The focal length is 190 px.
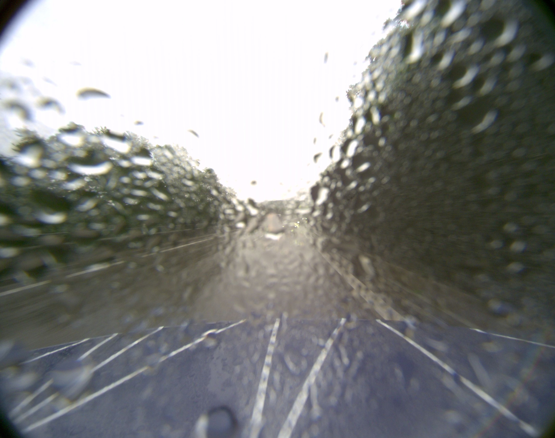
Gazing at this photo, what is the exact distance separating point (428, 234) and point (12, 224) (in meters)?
18.0

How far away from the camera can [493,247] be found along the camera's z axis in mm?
3055

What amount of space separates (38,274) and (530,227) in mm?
11652

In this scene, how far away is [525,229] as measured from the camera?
2.69 meters

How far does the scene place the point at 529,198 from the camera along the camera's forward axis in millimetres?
2738

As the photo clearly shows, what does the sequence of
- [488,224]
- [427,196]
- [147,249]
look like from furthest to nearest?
[147,249]
[427,196]
[488,224]

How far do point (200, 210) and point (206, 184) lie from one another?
293 inches

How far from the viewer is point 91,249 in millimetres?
8032

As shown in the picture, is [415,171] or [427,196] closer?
[427,196]

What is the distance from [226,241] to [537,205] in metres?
15.0

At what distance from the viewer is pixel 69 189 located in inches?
764

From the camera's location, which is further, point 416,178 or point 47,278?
point 47,278

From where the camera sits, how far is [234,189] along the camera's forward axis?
39.0 meters

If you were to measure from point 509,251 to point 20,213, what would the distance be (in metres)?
20.4

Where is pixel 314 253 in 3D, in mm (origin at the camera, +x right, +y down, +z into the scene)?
(1618, 1459, 8864)

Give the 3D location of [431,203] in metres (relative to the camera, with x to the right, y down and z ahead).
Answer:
(3.65, -0.43, 4.63)

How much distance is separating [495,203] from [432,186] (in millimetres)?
1610

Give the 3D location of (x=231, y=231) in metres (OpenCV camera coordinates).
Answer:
(-5.87, 1.31, 24.17)

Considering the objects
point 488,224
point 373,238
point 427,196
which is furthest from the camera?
point 373,238

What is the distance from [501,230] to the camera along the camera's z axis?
3.01m

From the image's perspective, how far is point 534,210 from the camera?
269 centimetres

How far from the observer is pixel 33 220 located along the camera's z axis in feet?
37.5

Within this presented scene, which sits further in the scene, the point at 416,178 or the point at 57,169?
the point at 57,169
